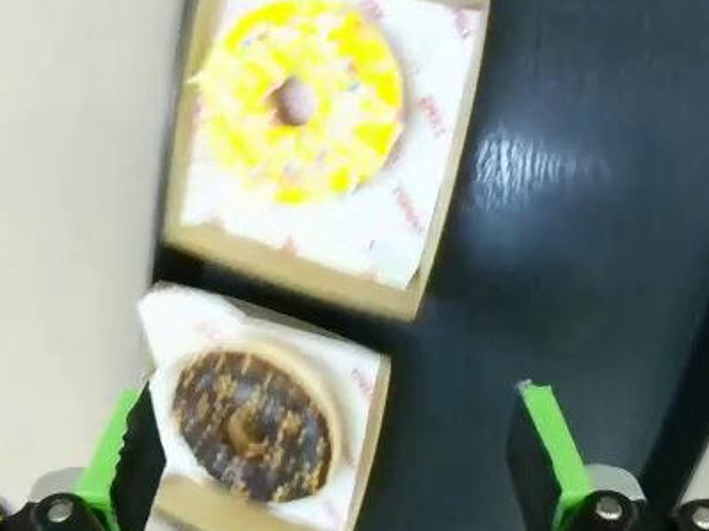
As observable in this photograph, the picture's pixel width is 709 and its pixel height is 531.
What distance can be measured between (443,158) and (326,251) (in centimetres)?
6.7

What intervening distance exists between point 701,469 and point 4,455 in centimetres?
48.7

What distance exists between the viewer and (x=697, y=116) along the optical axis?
24.5cm

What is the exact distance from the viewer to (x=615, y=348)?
0.914ft

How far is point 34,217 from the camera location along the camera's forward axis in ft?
1.243

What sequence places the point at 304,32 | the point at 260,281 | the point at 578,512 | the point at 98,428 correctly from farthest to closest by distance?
1. the point at 98,428
2. the point at 260,281
3. the point at 304,32
4. the point at 578,512

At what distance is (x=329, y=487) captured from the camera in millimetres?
308

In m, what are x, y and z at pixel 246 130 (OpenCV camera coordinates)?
(-0.048, -0.060, 0.278)

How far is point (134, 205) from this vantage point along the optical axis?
1.152 ft

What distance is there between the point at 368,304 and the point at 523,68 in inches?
4.98

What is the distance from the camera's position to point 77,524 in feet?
0.281

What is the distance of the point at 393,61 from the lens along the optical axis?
0.841ft

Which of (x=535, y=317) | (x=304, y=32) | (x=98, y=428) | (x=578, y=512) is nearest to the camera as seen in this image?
(x=578, y=512)

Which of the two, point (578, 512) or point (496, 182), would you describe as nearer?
point (578, 512)

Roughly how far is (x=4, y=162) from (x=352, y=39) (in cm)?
26.2

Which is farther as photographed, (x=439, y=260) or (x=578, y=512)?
(x=439, y=260)

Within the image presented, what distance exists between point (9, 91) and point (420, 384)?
1.007 feet

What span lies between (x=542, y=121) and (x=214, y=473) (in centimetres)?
23.8

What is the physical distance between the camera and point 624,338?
276mm

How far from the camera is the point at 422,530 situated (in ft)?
1.089

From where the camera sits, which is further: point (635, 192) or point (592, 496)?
point (635, 192)

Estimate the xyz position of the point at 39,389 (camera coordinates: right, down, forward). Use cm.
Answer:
(-22.1, 9.1, 41.4)

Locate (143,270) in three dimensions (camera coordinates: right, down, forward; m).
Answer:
(-0.121, 0.004, 0.357)
